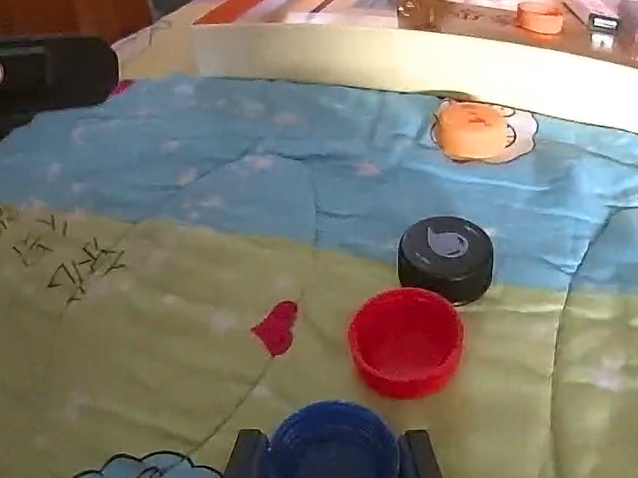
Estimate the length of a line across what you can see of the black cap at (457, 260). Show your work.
Real size ≈ 3.0 cm
Endpoints: (399, 240), (493, 273)
Apparent size = √((493 - 399)² + (273 - 240)²) = 100 px
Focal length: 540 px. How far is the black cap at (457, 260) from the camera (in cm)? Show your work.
Distance from the camera = focal length × real size / apparent size = 540 × 3.0 / 100 = 16.2 cm
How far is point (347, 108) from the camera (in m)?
0.240
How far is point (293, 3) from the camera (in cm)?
33.5
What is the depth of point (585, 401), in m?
0.133
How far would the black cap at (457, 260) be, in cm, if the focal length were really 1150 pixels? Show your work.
Distance from the camera = focal length × real size / apparent size = 1150 × 3.0 / 100 = 34.5 cm
